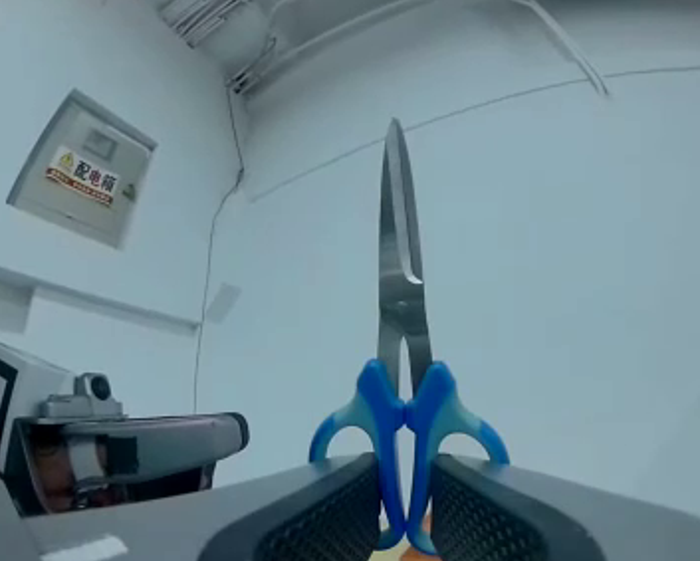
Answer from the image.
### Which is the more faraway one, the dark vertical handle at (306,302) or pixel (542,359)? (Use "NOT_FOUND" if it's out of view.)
NOT_FOUND

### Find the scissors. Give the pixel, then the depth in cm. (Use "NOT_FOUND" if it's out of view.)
(399,403), 10.0 centimeters

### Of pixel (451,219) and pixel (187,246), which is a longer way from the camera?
Of pixel (451,219) and pixel (187,246), the one farther from the camera is pixel (187,246).

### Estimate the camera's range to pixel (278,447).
Looking through the camera, pixel (278,447) is about 100.6 centimeters away.

